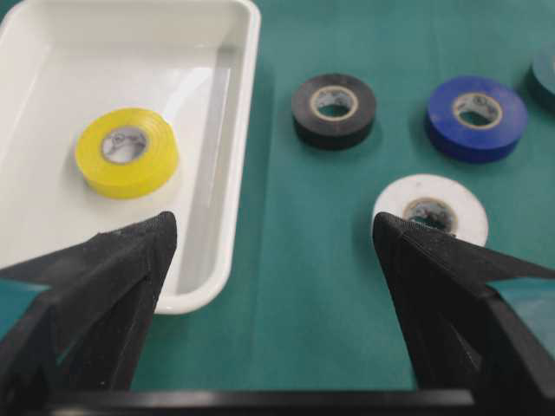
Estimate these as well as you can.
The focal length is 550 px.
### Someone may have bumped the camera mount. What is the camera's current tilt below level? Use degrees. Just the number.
58

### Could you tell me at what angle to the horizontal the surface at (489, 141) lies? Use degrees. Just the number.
1

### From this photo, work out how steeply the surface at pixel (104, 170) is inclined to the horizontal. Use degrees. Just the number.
2

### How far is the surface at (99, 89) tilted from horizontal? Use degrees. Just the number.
0

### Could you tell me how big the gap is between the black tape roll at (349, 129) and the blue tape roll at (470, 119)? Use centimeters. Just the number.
3.9

